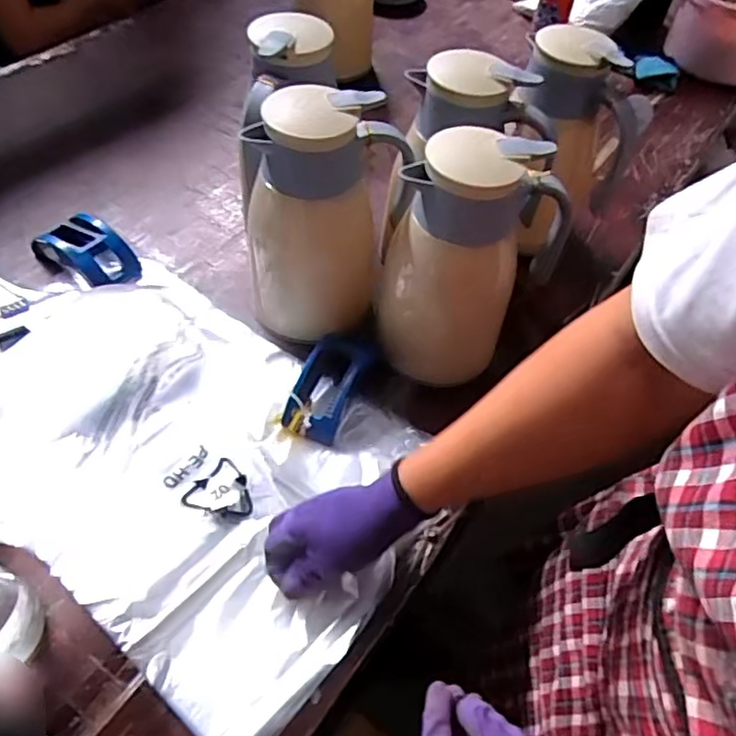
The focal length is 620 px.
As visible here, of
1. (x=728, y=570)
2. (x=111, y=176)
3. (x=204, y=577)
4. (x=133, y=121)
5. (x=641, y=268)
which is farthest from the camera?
(x=133, y=121)

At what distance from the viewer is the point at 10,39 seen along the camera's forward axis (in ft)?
5.28

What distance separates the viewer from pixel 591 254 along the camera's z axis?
2.702ft

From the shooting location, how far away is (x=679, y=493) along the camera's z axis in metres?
0.30

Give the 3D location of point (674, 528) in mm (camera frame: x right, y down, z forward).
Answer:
(148, 77, 297)

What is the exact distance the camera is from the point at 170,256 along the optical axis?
2.633ft

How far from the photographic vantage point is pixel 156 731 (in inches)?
18.59

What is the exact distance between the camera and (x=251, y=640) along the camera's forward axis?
507 millimetres

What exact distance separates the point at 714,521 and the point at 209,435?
471 mm

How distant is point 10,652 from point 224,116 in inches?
32.86

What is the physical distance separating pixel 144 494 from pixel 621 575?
0.43 m

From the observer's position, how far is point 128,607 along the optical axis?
52.3 cm

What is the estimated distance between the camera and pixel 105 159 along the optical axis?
94.5cm

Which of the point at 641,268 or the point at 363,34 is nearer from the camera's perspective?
the point at 641,268

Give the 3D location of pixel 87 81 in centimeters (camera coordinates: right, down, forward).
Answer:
(-48.1, -49.2, 105.8)

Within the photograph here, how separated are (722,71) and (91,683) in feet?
4.33

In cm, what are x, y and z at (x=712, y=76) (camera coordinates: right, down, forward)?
(62.6, -52.9, 112.1)

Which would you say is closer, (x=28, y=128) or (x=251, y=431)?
(x=251, y=431)

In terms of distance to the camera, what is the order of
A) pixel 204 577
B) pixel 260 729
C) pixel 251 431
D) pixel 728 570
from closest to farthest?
1. pixel 728 570
2. pixel 260 729
3. pixel 204 577
4. pixel 251 431

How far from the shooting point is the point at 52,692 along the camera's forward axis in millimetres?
488

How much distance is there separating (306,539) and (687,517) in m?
0.29

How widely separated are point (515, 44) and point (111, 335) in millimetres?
967

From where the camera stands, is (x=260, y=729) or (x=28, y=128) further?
(x=28, y=128)
